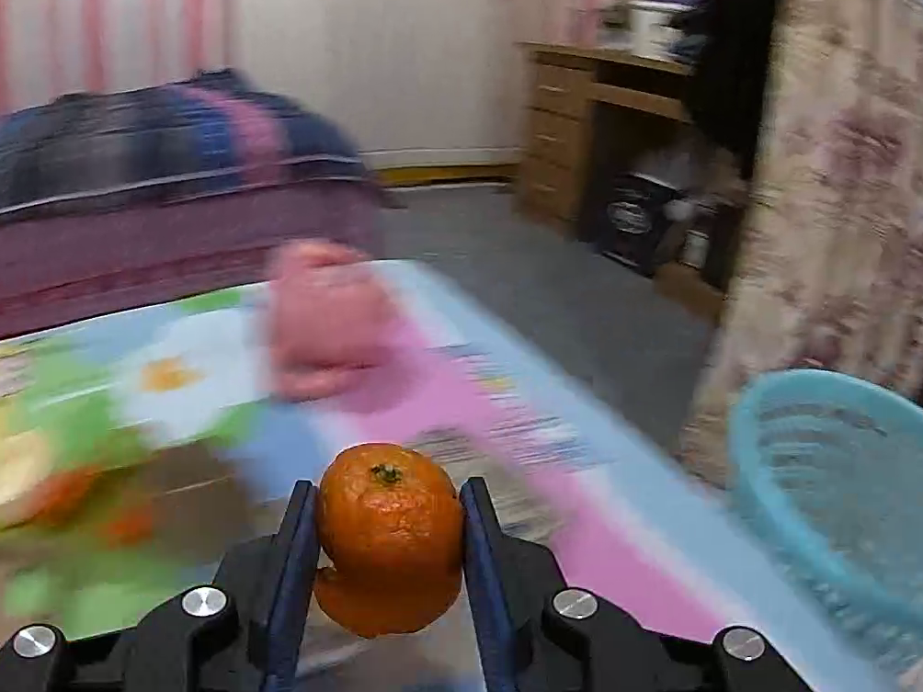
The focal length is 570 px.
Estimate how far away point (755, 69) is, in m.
1.023
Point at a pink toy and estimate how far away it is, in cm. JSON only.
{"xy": [333, 314], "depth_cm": 33.5}
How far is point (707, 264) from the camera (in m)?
1.547
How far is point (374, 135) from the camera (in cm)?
245.8
